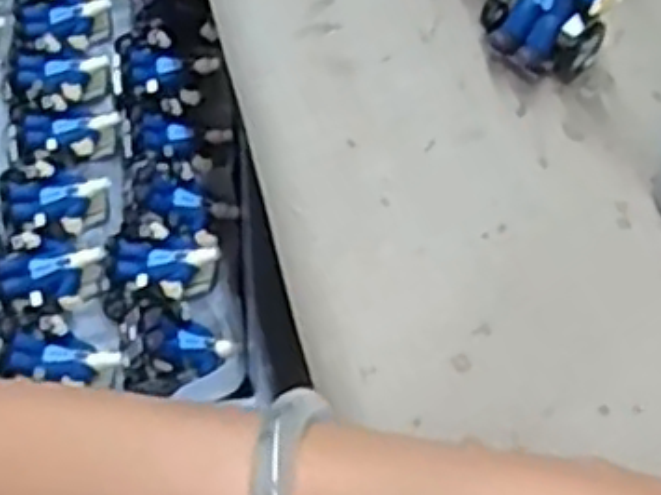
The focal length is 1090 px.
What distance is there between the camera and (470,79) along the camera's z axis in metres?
0.463

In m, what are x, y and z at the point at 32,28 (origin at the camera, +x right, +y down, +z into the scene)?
(-0.192, -0.141, 0.709)

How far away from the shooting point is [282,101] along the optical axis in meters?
0.450

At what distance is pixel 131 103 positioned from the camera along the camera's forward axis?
0.672 m

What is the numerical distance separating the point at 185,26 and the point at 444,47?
27.6 centimetres

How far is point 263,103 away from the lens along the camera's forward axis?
1.477 ft

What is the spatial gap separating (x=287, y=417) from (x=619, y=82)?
0.807ft

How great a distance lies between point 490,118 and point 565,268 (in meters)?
0.077

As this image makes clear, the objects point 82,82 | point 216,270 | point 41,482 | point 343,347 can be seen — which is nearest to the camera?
point 41,482

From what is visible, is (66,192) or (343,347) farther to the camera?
(66,192)

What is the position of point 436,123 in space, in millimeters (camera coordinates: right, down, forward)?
(44, -51, 449)

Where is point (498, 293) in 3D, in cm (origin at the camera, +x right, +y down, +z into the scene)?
(6.2, 1.7, 40.3)

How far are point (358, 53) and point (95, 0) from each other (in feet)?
1.012

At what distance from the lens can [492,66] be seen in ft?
1.533

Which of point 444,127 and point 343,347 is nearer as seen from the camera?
point 343,347

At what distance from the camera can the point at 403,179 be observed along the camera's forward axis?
43.2cm

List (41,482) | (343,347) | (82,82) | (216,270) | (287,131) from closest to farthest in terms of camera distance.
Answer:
(41,482) < (343,347) < (287,131) < (216,270) < (82,82)

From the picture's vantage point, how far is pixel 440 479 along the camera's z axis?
0.942 ft

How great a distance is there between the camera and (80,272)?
604 mm

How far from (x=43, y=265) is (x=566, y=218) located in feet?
1.003

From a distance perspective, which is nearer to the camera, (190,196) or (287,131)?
(287,131)
